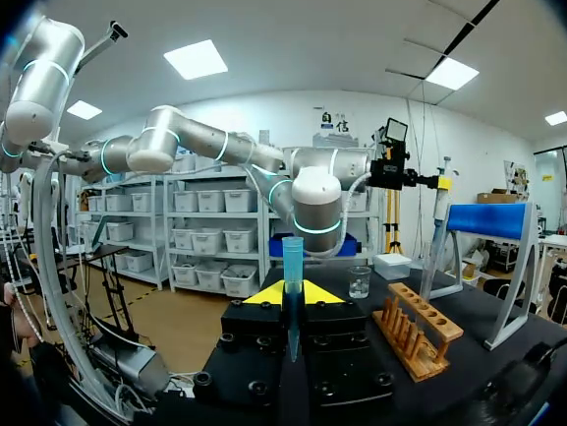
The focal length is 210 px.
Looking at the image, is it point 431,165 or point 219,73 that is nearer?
point 219,73

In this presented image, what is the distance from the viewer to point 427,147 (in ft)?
7.703

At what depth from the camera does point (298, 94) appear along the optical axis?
2500mm

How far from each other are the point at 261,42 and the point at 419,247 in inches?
122.62

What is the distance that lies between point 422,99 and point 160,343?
4225mm

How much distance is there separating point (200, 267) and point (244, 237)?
0.669m

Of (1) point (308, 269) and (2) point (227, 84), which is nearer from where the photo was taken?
(1) point (308, 269)

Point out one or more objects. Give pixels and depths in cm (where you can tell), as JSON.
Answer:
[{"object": "wooden rack", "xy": [420, 327], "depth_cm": 30.0}, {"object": "beaker", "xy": [358, 279]}, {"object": "bluish test tube", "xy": [293, 268]}, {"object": "white tip box", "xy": [393, 266], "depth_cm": 63.8}]

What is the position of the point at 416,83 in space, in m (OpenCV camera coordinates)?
(1.717, -1.700, 1.903)

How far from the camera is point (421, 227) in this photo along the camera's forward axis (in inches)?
92.78

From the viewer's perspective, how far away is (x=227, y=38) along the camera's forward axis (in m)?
1.437

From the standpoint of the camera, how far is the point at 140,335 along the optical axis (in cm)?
114.4

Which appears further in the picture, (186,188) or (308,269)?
(186,188)

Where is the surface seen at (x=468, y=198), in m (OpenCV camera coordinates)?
(2.895, -0.209, 2.289)

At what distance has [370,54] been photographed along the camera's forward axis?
1590mm

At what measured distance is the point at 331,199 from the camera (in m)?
0.380

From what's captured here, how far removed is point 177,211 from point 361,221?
2.200 meters

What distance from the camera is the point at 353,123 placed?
243.5 centimetres
